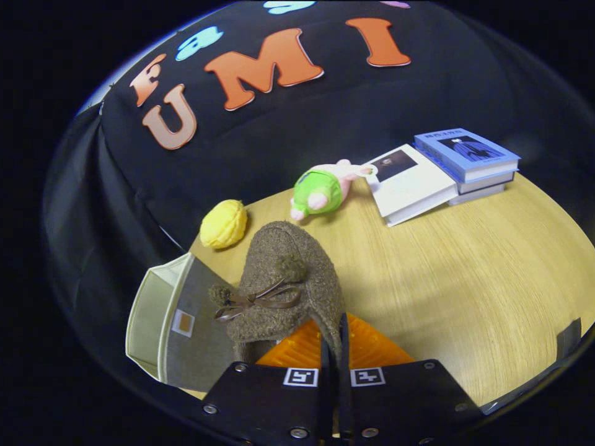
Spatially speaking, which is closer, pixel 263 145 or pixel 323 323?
pixel 323 323

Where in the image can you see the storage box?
(167,323)

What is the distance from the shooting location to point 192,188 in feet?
2.771

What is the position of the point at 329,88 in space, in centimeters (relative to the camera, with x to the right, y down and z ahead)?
(7.4, -49.5, 51.0)

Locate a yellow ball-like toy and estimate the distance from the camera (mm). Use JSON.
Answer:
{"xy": [224, 223], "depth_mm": 552}

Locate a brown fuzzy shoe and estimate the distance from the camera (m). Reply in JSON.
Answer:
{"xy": [287, 285], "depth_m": 0.133}

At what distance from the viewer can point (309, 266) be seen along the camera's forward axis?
0.469 ft

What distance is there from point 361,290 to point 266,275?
21.2cm

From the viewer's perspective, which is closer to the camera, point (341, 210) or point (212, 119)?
point (341, 210)

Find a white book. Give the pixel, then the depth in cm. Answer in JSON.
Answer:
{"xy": [411, 185], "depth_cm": 35.7}

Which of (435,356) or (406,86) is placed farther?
(406,86)

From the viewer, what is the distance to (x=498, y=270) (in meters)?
0.185

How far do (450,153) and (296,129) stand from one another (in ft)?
1.615

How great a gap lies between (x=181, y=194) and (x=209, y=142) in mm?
336

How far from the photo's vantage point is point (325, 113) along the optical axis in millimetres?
574

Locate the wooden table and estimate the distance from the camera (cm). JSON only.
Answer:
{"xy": [480, 285], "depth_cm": 19.0}

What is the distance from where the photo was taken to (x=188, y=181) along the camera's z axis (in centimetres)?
81.9

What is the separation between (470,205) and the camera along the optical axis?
296mm

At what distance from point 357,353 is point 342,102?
70.2cm

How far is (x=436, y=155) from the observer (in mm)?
360

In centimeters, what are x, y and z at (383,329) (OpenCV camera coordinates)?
(11.1, 17.0, 22.4)

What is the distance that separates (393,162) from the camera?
0.460m
